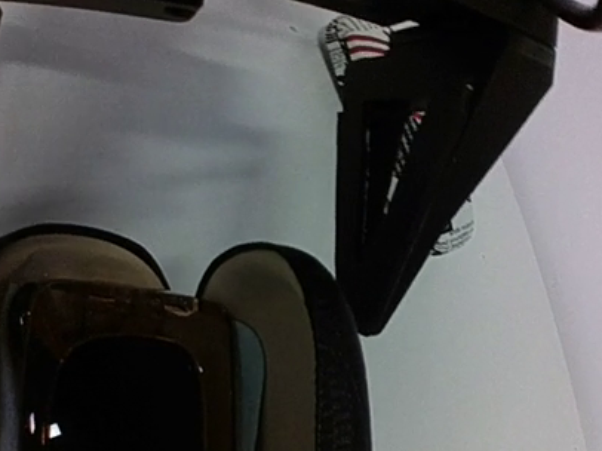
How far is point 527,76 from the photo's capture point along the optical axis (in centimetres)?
9.7

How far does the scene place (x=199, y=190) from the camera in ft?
0.62

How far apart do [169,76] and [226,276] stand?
4.67 inches

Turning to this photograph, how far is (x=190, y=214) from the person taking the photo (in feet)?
0.59

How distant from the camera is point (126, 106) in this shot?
0.17 metres

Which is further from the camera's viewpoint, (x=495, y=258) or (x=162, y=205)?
(x=495, y=258)

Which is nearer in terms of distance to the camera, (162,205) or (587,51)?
(162,205)

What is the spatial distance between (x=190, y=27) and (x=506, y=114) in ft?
0.52

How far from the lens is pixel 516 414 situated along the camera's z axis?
369 millimetres

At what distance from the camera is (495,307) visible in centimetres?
39.6

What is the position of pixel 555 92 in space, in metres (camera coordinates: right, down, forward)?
(0.301, -0.162, 0.543)

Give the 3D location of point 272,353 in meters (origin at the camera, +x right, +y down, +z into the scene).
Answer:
(-0.005, 0.024, 0.093)

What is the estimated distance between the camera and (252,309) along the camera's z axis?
10.0 centimetres

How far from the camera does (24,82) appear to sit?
0.467ft

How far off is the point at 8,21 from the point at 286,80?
14.8cm

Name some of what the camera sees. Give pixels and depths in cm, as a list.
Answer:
- striped case [359, 42]: 28.3 cm
- raised lid [307, 355]: 7.7 cm

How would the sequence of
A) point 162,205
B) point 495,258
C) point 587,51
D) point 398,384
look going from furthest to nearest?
1. point 587,51
2. point 495,258
3. point 398,384
4. point 162,205

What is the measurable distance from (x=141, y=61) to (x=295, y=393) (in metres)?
0.15
